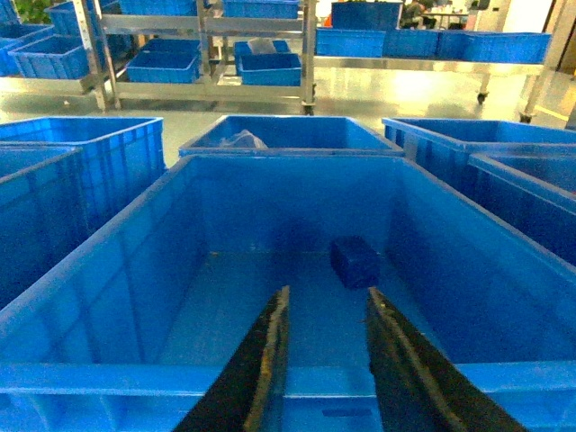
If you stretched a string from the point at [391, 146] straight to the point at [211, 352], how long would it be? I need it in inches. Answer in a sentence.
The direct distance between the point at [391, 146] and the point at [211, 352] works out to 16.8 in.

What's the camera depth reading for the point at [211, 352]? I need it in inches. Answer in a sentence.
The point at [211, 352] lies at roughly 15.1 in from the camera.

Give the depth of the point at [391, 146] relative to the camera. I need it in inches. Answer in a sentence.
In this image, the depth of the point at [391, 146] is roughly 23.9 in.

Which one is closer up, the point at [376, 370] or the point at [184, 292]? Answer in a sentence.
Of the two, the point at [376, 370] and the point at [184, 292], the one nearest the camera is the point at [376, 370].

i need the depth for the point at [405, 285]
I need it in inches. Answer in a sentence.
Looking through the camera, the point at [405, 285] is about 19.3 in away.

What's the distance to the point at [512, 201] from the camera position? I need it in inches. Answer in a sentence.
The distance between the lens and the point at [512, 201] is 17.8 in.

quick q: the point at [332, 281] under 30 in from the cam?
yep

